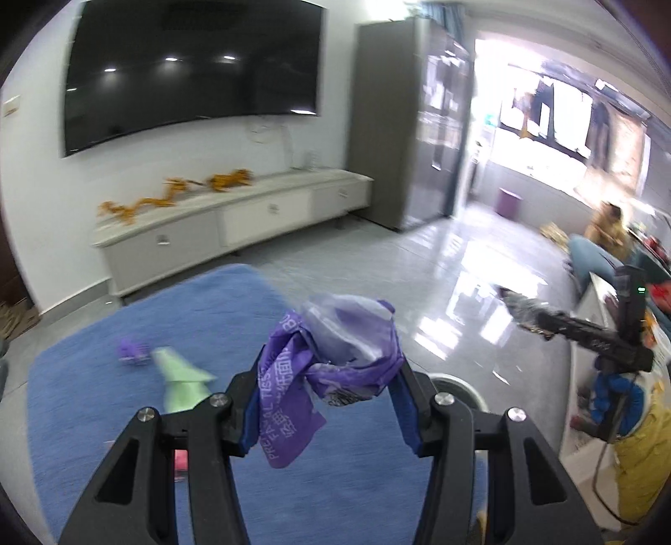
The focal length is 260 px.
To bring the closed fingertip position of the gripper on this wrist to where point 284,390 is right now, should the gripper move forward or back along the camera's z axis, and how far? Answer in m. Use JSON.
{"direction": "back", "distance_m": 0.045}

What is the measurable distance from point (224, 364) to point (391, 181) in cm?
177.0

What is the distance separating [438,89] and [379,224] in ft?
3.968

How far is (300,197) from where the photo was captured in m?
1.478

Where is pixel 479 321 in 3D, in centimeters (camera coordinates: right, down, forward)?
(75.7, 20.0, 115.8)

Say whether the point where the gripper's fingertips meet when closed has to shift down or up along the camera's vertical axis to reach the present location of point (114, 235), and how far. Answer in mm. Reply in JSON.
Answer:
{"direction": "up", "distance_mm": 235}

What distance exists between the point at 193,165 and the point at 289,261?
78.9cm

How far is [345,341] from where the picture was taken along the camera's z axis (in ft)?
0.303

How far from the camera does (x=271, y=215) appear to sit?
4.569 feet

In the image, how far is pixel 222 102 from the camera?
3.372 feet

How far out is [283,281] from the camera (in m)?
1.306

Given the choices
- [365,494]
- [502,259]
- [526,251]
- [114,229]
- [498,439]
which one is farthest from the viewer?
[526,251]

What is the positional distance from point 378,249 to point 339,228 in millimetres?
371

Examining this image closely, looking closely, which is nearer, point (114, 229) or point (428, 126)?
point (114, 229)

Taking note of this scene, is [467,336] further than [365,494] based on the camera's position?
Yes

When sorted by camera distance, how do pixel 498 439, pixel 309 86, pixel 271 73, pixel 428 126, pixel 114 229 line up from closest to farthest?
pixel 498 439 → pixel 114 229 → pixel 271 73 → pixel 309 86 → pixel 428 126

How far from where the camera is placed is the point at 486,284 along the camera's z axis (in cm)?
145.1

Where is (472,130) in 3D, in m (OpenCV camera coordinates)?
(1.388, -1.501, 1.935)

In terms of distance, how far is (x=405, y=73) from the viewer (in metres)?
1.268

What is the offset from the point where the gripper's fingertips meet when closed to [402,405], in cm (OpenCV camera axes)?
(2.8, 1.3, -4.2)

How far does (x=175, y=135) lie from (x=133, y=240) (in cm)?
59.0

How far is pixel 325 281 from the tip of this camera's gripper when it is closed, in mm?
1207

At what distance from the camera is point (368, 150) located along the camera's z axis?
1784 mm

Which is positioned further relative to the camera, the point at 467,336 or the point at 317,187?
the point at 317,187

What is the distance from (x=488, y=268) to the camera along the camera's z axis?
163.6cm

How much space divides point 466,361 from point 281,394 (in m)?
1.083

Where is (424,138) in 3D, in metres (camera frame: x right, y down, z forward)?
(0.655, -1.014, 1.536)
